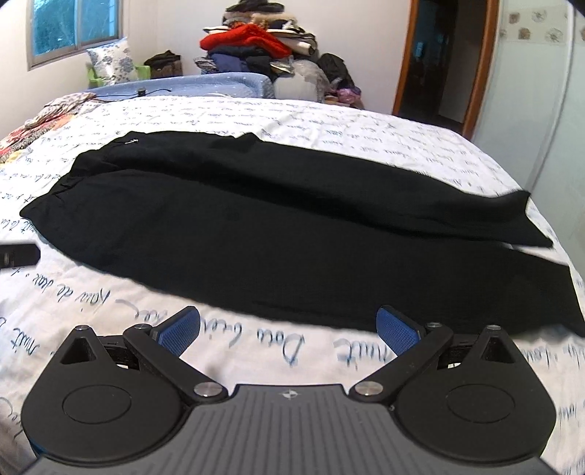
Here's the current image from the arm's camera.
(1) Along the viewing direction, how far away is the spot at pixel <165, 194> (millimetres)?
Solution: 313 millimeters
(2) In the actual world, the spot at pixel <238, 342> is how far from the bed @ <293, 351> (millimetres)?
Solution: 38 millimeters
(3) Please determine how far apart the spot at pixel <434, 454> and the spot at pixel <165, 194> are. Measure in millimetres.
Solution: 349 millimeters
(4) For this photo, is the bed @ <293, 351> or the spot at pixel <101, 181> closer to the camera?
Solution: the bed @ <293, 351>
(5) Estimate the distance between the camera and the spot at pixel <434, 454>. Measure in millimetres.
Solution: 38 millimeters
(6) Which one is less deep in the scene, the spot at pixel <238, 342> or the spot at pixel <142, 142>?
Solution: the spot at pixel <238, 342>
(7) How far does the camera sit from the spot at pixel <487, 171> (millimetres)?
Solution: 464 millimeters
